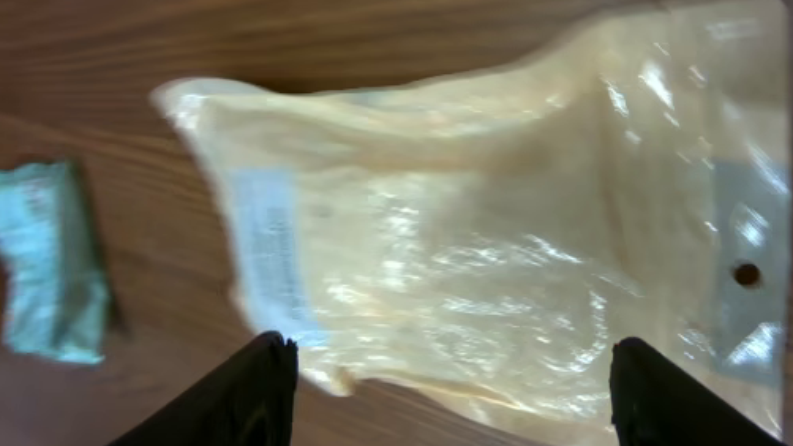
### Give the along-axis distance from the fingertip plane to the green packet at (24, 201). Measure in centimetres. No need to be exact. Digits only.
19

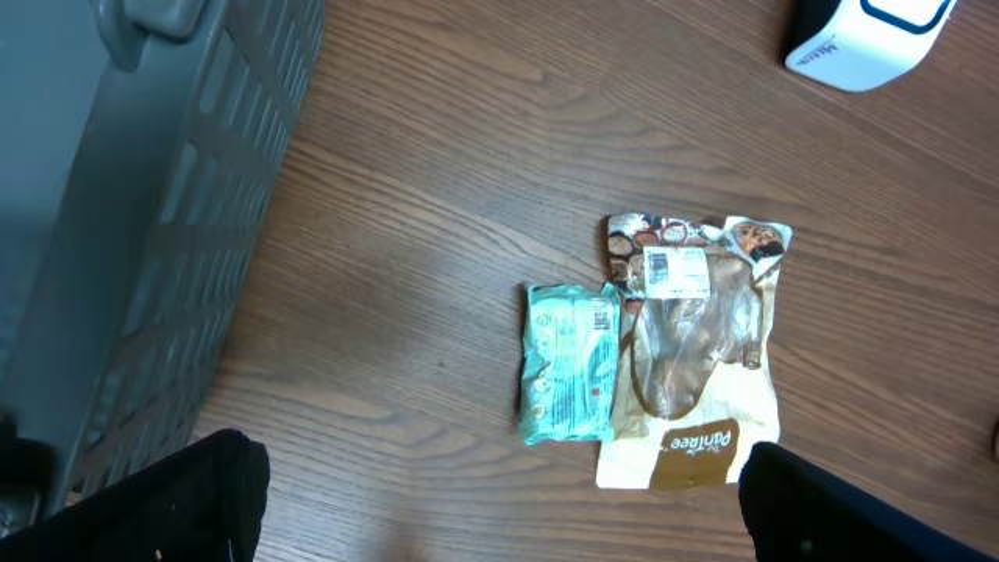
### Give the along-axis distance from the fingertip plane to the green packet at (573, 314). Measure in centimetres. No need to be exact. Digits only.
26

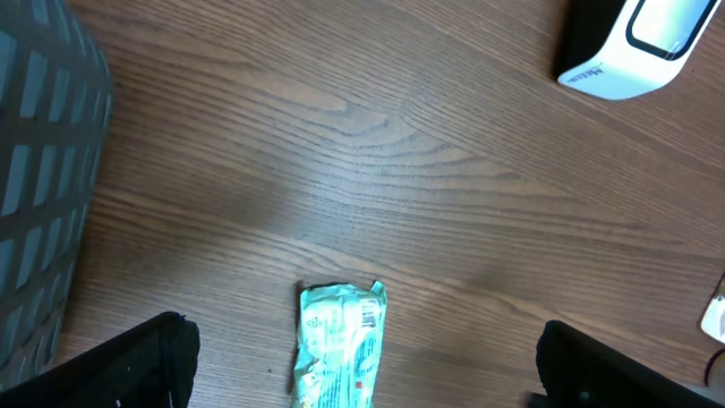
### Give the along-axis distance from the fingertip plane to the grey basket at (57, 98). Measure in centimetres. No need to be exact. Digits only.
9

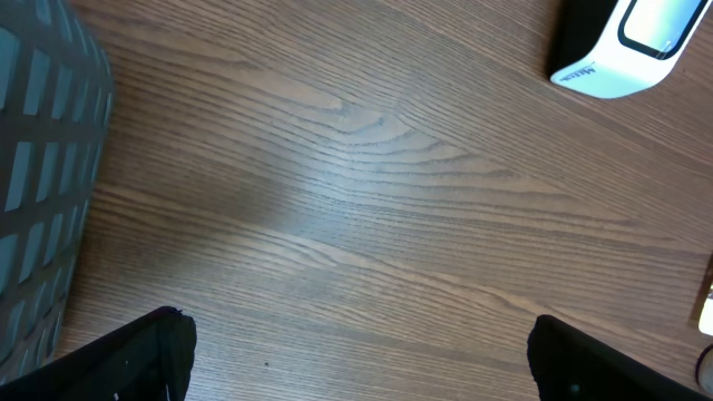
### Give the along-axis distance from the fingertip plane to the grey basket at (56, 72). Measure in centimetres. No need to be exact. Digits only.
8

